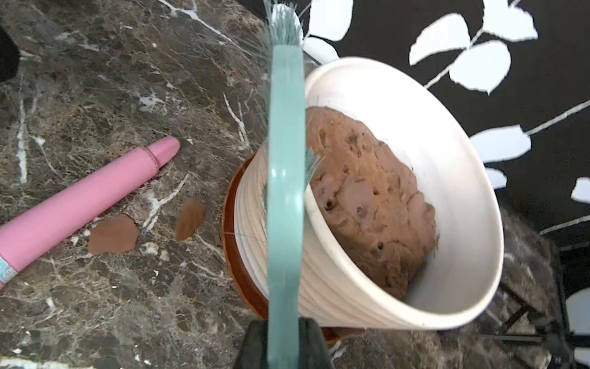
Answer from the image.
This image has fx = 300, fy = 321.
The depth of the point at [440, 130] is 0.302 meters.
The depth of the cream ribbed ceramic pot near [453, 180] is 0.304 meters.
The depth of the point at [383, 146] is 0.331 meters.
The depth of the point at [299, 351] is 0.079 meters.
